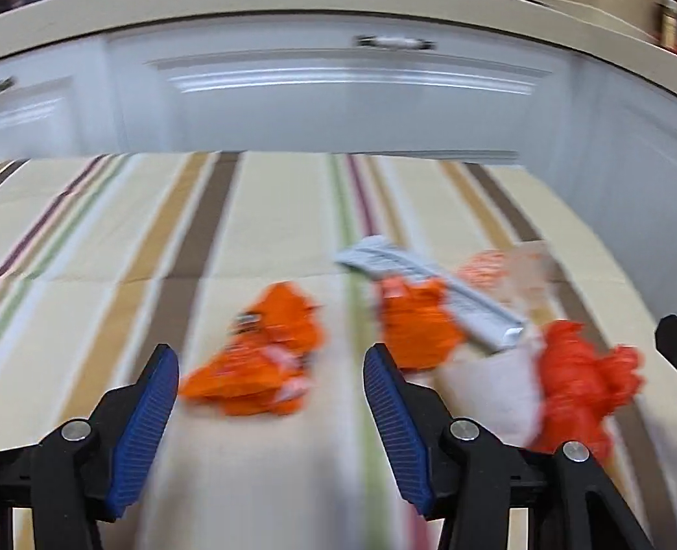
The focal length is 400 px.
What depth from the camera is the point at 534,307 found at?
0.877 ft

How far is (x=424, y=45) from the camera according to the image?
49.1 centimetres

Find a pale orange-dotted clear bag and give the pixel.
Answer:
[506, 266]

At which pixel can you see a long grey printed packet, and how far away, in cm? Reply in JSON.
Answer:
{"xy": [476, 307], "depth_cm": 23.4}

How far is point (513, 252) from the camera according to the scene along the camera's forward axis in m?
0.256

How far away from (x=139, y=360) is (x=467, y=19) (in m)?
0.597

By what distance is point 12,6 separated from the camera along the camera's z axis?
34.4cm

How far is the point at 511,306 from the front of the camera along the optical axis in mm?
267

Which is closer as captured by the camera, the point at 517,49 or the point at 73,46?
the point at 73,46

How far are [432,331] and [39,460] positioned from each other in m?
0.182

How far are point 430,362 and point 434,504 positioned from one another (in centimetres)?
14.3

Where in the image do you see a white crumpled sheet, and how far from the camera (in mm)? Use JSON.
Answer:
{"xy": [493, 393], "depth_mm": 175}

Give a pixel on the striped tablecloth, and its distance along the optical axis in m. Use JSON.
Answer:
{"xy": [13, 289], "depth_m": 0.233}

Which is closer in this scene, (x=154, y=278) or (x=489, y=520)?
(x=489, y=520)

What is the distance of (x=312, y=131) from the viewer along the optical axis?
55.7cm

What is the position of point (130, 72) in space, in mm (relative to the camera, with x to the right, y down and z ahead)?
(-266, -268, 427)

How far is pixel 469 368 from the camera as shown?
18.4 cm

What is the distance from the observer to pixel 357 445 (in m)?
0.184

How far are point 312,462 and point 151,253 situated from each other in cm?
20.0

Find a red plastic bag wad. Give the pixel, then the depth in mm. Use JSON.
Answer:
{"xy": [580, 386], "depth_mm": 167}

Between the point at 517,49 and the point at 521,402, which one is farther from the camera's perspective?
the point at 517,49

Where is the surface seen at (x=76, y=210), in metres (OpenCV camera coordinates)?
(-0.250, -0.061, 0.322)
